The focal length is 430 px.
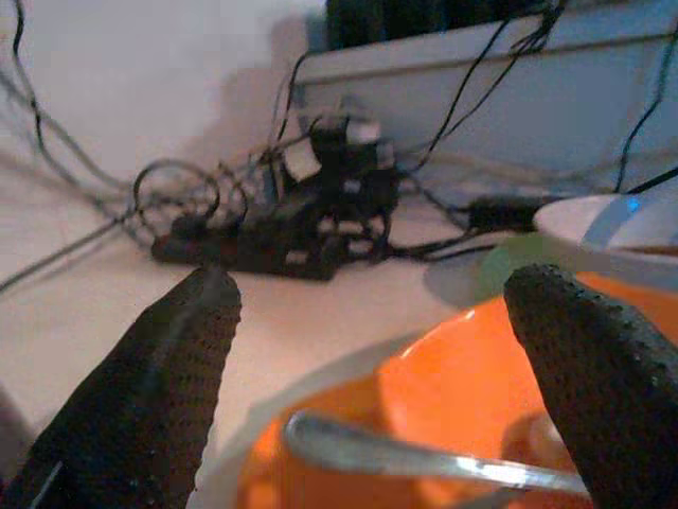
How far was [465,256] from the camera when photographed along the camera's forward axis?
0.47 metres

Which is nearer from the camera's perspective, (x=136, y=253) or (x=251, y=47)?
(x=136, y=253)

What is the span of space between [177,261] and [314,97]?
15.69 inches

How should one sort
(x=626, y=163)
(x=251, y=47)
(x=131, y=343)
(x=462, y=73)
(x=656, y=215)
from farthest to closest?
(x=251, y=47), (x=462, y=73), (x=626, y=163), (x=656, y=215), (x=131, y=343)

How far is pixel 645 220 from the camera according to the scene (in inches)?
14.52

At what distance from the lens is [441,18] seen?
1.974 ft

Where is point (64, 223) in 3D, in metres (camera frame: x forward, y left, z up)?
(0.532, 0.346, 0.040)

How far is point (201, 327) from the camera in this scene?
78 mm

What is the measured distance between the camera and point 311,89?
2.478ft

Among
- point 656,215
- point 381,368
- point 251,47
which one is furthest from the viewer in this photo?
point 251,47

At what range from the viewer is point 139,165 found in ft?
1.92

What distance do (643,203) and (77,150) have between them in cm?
61.7

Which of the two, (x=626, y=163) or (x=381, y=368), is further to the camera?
(x=626, y=163)

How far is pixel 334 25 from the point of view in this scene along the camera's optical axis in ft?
2.33

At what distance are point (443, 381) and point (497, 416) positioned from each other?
3.0 centimetres

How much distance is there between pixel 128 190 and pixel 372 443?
55.2cm

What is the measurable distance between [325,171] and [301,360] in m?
0.36

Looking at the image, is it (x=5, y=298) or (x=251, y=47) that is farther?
(x=251, y=47)

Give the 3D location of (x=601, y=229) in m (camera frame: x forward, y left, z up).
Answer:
(0.377, -0.230, 0.022)

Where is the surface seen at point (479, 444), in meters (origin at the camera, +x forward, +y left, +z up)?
(0.191, -0.062, -0.085)

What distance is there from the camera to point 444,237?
53.8cm

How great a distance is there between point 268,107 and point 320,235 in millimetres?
364

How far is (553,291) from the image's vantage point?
0.282 feet
